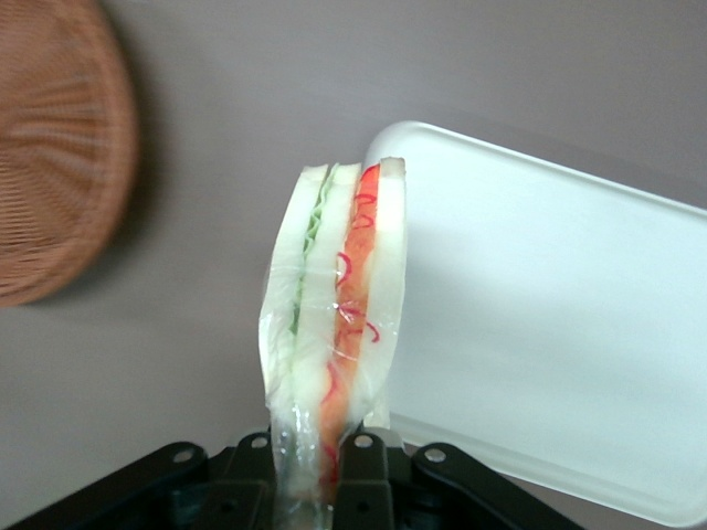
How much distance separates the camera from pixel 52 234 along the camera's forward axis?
14.47 inches

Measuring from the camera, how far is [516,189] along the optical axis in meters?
0.341

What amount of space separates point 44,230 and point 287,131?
9.01 inches

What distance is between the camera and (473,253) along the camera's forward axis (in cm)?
35.4

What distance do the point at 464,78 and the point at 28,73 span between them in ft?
1.152

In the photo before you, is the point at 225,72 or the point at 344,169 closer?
the point at 344,169

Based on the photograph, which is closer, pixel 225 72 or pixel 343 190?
pixel 343 190

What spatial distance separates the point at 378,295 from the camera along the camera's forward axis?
0.432 ft

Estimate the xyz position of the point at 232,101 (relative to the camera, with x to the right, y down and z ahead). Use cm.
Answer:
(-10.2, -13.9, 34.9)

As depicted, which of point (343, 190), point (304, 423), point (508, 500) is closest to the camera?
point (508, 500)

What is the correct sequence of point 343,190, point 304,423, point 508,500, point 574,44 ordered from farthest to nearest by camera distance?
point 574,44, point 343,190, point 304,423, point 508,500

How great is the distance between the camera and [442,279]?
36.1 centimetres

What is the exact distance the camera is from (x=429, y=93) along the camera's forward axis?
0.335 meters

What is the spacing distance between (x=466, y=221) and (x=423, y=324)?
94mm

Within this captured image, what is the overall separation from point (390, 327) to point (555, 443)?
32.9 centimetres

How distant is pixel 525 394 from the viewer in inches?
14.66

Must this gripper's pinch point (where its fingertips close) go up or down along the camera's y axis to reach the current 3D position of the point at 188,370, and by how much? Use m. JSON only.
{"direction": "down", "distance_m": 0.041}

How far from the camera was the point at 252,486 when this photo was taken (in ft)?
0.300

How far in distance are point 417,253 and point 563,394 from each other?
178 mm

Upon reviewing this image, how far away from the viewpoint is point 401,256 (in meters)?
0.138

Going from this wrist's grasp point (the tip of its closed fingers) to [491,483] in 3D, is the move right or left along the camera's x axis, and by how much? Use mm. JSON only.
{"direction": "right", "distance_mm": 43}

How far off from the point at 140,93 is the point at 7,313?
24.7 centimetres

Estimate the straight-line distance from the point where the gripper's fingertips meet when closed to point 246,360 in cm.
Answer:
24.8

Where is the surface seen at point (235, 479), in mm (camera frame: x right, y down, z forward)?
(-27, 47, 96)

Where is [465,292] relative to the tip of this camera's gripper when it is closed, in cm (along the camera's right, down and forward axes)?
(10.4, -3.4, 19.7)

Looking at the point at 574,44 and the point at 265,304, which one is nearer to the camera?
the point at 265,304

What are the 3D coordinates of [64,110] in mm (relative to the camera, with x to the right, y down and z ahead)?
(-240, -131, 349)
